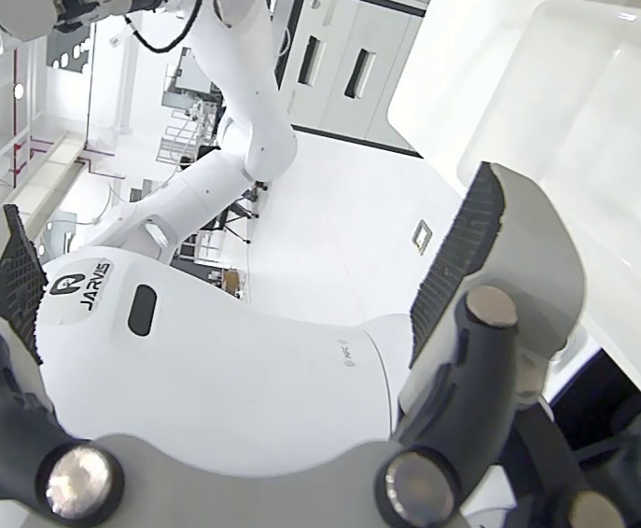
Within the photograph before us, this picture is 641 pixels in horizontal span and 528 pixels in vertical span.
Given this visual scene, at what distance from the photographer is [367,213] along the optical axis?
9.862 ft

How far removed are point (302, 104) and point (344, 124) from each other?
0.135 m

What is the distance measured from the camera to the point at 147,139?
236.02 inches

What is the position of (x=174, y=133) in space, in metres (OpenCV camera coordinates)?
(-2.071, -1.753, 5.826)

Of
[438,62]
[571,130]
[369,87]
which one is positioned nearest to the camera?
[571,130]

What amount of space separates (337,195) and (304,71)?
8.257 feet

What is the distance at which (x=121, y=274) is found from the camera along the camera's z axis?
1.461 ft

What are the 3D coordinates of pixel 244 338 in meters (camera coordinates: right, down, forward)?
(-0.083, 0.077, 0.473)

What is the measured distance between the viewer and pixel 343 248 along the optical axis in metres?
3.317

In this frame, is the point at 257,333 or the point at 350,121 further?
the point at 350,121

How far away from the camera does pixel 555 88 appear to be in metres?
0.487

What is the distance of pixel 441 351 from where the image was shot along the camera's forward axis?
8.2 cm

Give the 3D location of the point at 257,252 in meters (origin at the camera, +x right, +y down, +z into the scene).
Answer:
(-0.783, -0.111, 5.194)

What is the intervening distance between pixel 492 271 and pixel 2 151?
6.853 metres

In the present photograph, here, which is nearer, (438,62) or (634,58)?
(634,58)

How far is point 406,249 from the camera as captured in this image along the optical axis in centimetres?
247.1

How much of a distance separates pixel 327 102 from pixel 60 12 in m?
0.854

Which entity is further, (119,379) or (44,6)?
(119,379)

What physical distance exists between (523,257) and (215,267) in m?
5.195

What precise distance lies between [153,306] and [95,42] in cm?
626.5

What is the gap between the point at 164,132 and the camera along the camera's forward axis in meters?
5.903

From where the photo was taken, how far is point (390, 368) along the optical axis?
51.2cm

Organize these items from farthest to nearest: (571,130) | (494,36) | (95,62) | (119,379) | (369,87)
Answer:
(95,62)
(369,87)
(494,36)
(571,130)
(119,379)
